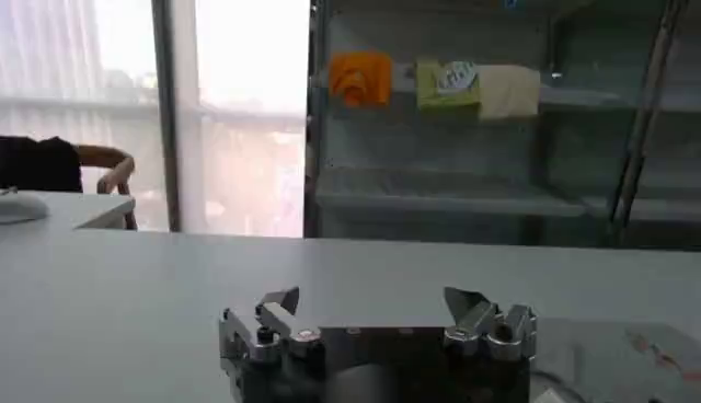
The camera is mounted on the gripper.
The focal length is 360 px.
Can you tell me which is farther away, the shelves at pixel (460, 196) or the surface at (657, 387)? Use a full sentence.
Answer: Given the shelves at pixel (460, 196) and the surface at (657, 387), the farther one from the lens is the shelves at pixel (460, 196).
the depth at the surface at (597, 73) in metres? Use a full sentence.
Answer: The surface at (597, 73) appears at a camera distance of 1.18 m.
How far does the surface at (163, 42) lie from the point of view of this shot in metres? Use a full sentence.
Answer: Along the camera's viewing axis, the surface at (163, 42) is 1.58 m out.
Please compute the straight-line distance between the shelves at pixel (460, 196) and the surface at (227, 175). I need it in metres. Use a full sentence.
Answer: Taking depth into account, the shelves at pixel (460, 196) and the surface at (227, 175) are 1.10 m apart.
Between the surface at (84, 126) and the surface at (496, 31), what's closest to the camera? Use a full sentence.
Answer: Comparing the surface at (84, 126) and the surface at (496, 31), the smaller distance from the camera belongs to the surface at (496, 31).
